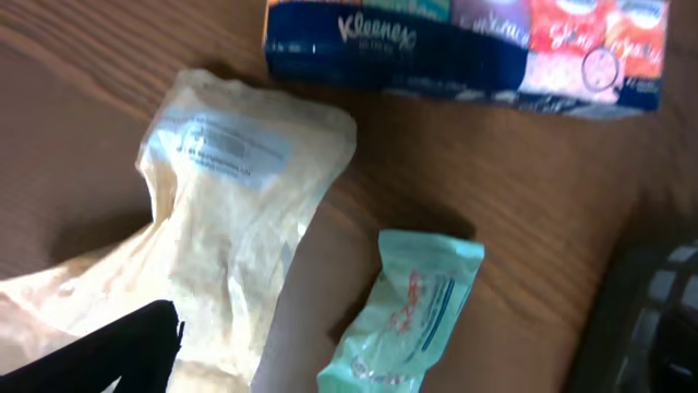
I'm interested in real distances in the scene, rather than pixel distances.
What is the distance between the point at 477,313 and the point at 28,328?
28.2 centimetres

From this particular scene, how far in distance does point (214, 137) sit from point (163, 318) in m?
0.113

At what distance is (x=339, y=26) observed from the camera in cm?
19.6

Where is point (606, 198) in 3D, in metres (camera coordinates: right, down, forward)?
(0.216, 0.001, 0.297)

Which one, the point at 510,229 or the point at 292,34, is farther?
the point at 510,229

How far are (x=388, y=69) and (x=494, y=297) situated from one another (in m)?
0.192

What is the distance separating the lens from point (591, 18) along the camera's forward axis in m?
0.223

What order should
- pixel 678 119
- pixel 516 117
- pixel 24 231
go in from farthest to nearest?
1. pixel 678 119
2. pixel 516 117
3. pixel 24 231

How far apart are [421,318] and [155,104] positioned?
21.6cm

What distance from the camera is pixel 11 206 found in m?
0.214

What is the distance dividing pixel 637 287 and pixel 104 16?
1.353ft

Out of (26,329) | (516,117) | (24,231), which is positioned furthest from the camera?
(516,117)

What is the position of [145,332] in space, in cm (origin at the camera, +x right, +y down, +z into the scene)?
(-4.7, 3.1, 8.1)

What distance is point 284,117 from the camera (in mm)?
205

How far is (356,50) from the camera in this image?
0.200 meters

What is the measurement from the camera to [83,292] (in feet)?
0.577

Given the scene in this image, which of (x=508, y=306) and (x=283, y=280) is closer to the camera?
(x=283, y=280)

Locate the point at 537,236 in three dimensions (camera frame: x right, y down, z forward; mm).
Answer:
(150, 32, 284)

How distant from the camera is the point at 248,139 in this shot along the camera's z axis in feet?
0.625

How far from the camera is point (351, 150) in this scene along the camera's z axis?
232mm

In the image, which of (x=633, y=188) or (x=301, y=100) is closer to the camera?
(x=301, y=100)

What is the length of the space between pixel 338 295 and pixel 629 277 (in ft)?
0.740

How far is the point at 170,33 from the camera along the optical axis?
23.0cm
